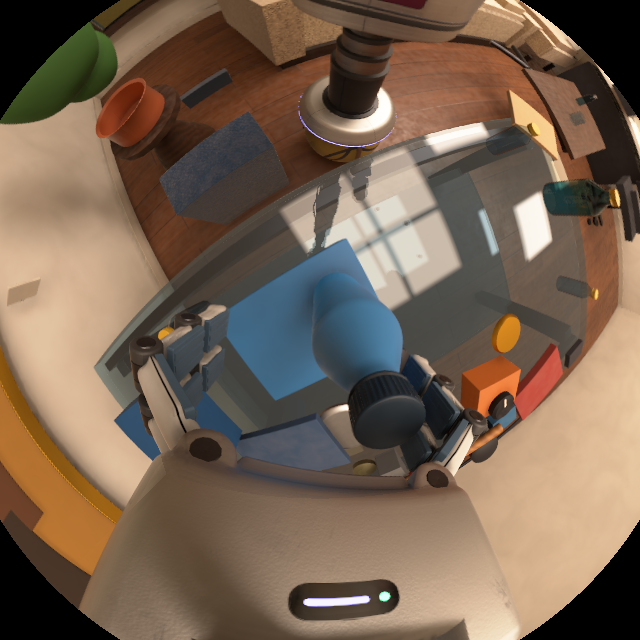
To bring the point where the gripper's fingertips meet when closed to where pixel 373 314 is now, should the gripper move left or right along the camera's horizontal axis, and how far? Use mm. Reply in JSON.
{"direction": "right", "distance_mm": 37}

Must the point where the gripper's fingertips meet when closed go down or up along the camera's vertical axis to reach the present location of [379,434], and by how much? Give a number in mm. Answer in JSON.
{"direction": "down", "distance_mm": 18}

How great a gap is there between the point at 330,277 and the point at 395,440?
0.724ft

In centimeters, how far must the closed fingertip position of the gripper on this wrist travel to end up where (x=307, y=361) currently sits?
22.1

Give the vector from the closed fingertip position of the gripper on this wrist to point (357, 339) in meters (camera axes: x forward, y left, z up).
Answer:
(-0.022, -0.025, 0.019)

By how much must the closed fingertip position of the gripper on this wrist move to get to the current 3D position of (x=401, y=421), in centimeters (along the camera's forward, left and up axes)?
(-6.3, -3.7, -1.2)

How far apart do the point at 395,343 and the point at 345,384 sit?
3.9 cm

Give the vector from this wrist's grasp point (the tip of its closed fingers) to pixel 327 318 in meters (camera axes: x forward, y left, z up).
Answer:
(0.003, -0.009, 0.030)

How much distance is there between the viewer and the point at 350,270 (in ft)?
1.049

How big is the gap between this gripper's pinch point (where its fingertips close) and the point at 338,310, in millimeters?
39

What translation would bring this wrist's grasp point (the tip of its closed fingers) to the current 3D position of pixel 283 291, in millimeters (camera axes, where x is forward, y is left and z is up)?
(182, 49, 71)

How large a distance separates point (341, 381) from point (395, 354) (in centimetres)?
3.4

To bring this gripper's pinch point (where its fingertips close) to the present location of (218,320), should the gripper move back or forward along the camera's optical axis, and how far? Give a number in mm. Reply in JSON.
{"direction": "back", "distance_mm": 29}

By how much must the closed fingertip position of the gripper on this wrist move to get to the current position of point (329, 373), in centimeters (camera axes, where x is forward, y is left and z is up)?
(-0.6, -1.0, -0.4)

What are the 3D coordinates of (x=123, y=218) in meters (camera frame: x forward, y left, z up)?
(0.860, 1.122, 0.579)

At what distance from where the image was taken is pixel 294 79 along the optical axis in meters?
0.745

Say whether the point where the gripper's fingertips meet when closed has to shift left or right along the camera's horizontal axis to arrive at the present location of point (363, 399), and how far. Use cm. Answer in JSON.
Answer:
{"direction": "right", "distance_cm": 2.1}

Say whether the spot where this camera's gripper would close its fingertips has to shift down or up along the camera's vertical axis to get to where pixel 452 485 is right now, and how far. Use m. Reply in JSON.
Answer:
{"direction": "down", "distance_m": 0.018}

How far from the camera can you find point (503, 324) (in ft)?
1.313

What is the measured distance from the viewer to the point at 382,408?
0.080 metres
